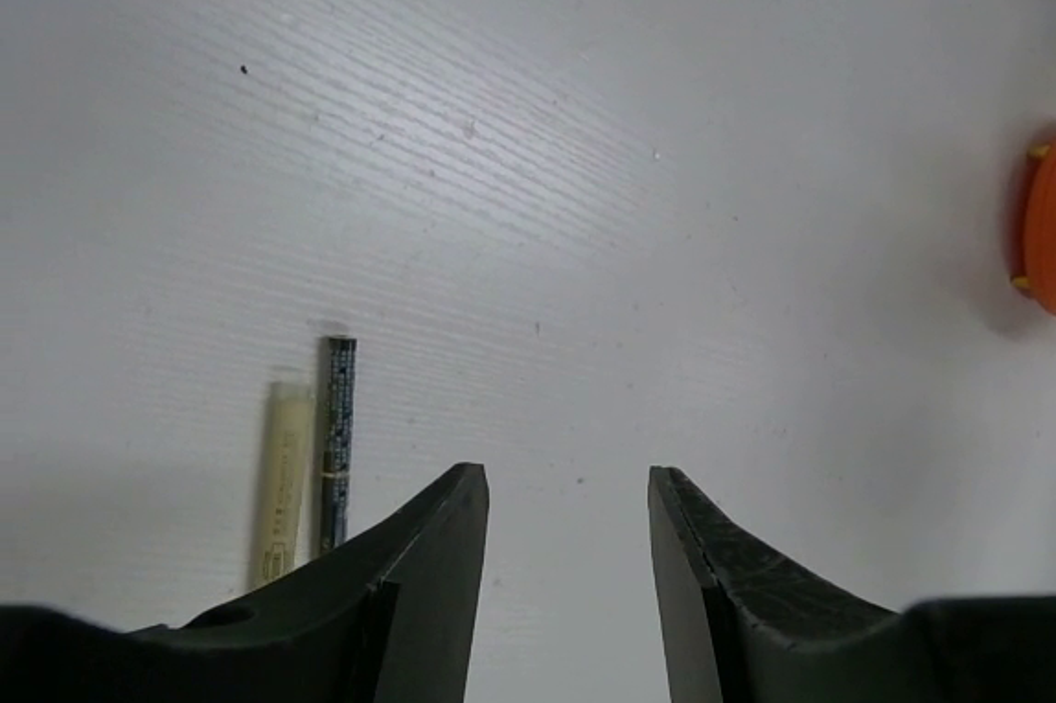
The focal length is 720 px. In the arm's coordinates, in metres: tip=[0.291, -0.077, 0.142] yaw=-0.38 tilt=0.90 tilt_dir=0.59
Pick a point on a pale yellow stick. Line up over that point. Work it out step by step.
Pale yellow stick: at (291, 403)
Where the gripper would land: (360, 389)
Error right in the picture ≈ -0.024 m
Error up in the picture ≈ -0.003 m
Picture right, in the arm's axes = (cos(yaw), sin(yaw)) = (cos(-0.38), sin(-0.38)) = (0.929, -0.371)
Picture up, in the arm's axes = (-sin(yaw), cos(yaw)) = (0.371, 0.929)
Move = error right · picture right + error up · picture up = -0.024 · (0.929, -0.371) + (-0.003) · (0.371, 0.929) = (-0.023, 0.006) m
Goal = tip + move = (0.291, -0.077) + (-0.023, 0.006) = (0.268, -0.071) m
Length of the move = √((-0.023)² + 0.006²) = 0.024 m
Lined up to begin with (within 0.02 m)? 0.024 ≥ 0.02, so no
